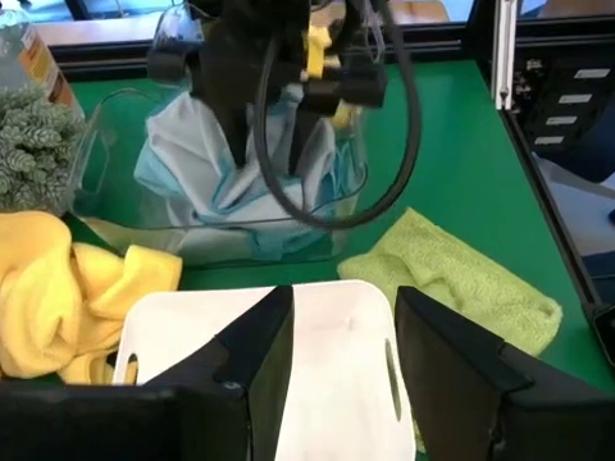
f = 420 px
Comparing point (486, 202) with point (264, 393), the nearer to the camera is point (264, 393).
Comparing point (112, 195) with point (21, 355), the nearer to the camera is point (21, 355).
Comparing point (118, 77) with point (605, 347), the nearer to the camera is point (605, 347).
Seen from the camera, point (164, 53) lies at a depth of 30.0 cm.
From point (21, 355) to point (164, 53) it is 26.6 cm.
